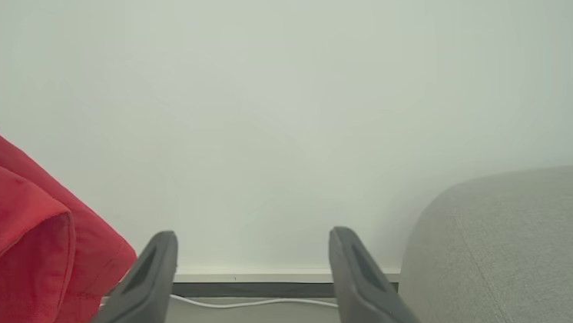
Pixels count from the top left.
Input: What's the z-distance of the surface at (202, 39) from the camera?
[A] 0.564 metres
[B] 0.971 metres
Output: [A] 0.564 metres
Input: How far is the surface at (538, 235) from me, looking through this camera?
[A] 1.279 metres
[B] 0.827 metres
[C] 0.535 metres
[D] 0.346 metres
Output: [D] 0.346 metres
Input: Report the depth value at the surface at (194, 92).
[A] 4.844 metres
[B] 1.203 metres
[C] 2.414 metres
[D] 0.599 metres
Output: [D] 0.599 metres
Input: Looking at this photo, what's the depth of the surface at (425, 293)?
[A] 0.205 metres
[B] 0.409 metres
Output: [B] 0.409 metres
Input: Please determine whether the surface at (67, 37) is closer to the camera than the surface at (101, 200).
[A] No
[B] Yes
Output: [B] Yes
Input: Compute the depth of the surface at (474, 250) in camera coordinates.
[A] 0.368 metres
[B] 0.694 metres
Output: [A] 0.368 metres
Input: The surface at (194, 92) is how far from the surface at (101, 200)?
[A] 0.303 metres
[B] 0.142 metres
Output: [A] 0.303 metres
